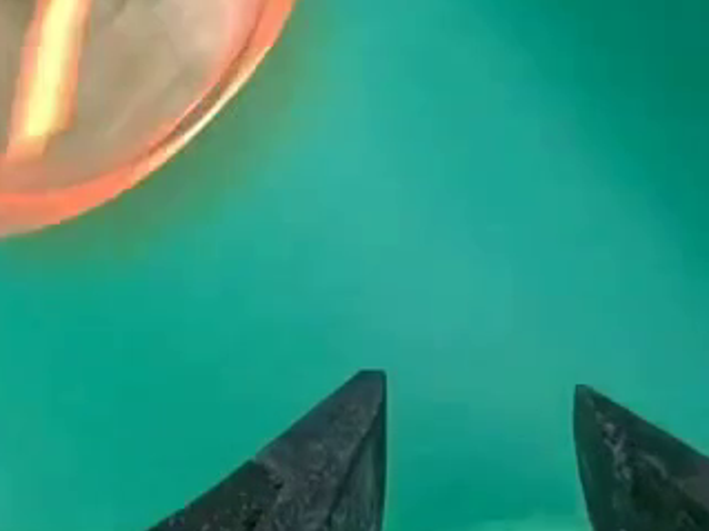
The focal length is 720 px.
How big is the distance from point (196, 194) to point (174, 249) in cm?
1.6

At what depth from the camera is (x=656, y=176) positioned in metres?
0.168

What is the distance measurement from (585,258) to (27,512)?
5.76 inches

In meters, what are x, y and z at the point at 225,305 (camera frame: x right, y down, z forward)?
(-0.032, 0.010, 0.182)

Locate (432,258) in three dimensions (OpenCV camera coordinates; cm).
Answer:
(1.9, -0.2, 17.3)

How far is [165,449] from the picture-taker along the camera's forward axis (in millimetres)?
173

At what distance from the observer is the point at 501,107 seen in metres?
0.182

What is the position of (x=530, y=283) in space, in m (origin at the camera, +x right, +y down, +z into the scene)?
(0.041, 0.004, 0.166)

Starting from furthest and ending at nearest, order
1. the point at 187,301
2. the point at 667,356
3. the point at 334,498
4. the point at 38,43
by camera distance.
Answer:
the point at 38,43 → the point at 187,301 → the point at 667,356 → the point at 334,498

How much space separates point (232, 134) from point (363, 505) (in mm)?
135

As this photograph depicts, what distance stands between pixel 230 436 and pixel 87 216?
74 millimetres

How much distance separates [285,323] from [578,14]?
111 millimetres

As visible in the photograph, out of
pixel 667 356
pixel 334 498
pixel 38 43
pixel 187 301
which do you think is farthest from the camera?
pixel 38 43

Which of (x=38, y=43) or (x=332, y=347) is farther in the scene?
(x=38, y=43)

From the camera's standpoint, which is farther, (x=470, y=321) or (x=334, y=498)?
(x=470, y=321)

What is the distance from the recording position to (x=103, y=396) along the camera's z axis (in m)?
0.181

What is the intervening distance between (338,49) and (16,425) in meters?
0.129

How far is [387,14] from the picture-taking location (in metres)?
0.199

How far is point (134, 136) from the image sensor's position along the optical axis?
0.670 feet

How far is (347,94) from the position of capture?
0.634 ft

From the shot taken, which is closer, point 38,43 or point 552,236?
point 552,236

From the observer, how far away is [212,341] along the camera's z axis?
7.07 inches

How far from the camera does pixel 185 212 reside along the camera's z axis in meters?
0.193
